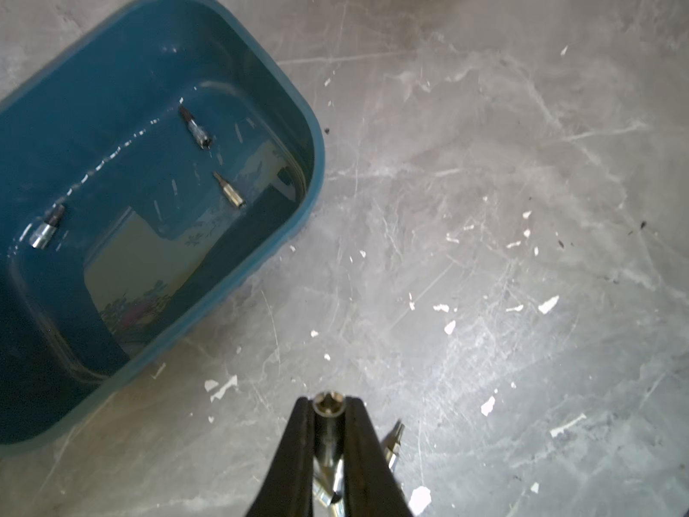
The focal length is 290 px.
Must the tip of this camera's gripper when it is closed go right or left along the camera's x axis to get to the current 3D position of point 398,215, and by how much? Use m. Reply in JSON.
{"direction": "right", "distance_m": 0.047}

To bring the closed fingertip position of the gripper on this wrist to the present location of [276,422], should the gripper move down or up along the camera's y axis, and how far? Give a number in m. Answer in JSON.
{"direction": "down", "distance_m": 0.061}

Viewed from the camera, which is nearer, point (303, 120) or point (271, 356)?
point (303, 120)

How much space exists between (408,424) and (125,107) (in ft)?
0.964

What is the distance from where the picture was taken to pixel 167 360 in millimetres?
206

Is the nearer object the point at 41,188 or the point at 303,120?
the point at 303,120

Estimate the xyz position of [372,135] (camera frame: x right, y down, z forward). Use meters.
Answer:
(0.021, -0.091, 0.228)

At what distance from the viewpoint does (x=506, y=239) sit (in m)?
0.222

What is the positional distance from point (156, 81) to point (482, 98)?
9.75 inches

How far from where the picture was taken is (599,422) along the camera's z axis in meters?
0.210

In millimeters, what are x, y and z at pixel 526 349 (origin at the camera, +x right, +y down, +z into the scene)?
(126, 60, 214)

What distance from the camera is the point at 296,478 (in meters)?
0.063

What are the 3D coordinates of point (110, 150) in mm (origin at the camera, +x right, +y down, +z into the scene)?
(-183, -79, 211)

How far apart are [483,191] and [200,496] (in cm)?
29.0

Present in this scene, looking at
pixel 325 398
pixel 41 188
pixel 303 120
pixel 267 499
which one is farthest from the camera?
pixel 41 188

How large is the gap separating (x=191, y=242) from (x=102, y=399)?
0.350 feet

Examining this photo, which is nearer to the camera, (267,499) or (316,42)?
(267,499)

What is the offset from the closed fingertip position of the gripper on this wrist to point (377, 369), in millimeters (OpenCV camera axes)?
(30, 25, 114)

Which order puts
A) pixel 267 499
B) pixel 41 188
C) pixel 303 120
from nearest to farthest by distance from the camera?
pixel 267 499, pixel 303 120, pixel 41 188

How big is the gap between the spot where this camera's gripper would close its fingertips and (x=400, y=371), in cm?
12.6

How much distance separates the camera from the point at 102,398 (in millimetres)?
139

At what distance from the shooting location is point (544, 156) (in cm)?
23.0

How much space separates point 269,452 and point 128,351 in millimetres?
123

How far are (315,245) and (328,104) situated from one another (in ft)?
0.354

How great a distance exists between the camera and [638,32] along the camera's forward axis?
0.795ft

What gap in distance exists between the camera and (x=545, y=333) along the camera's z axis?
0.216 meters

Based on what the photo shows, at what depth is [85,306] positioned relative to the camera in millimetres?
203
